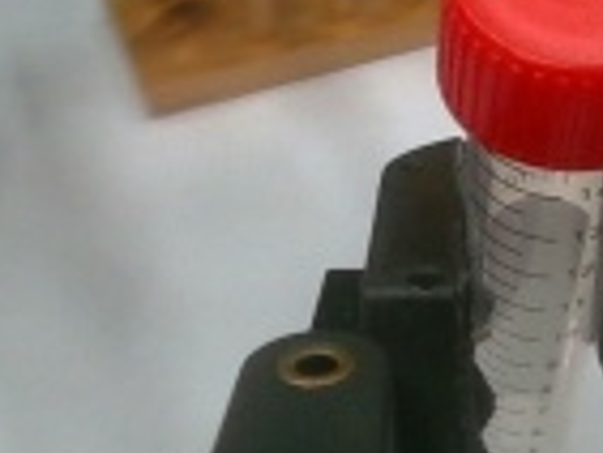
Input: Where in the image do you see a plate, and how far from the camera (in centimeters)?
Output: There isn't a plate in this view.
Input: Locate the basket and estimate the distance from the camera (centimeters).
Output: I'd need a view that shows the basket, and this one doesn't.
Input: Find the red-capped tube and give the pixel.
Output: (x=566, y=194)
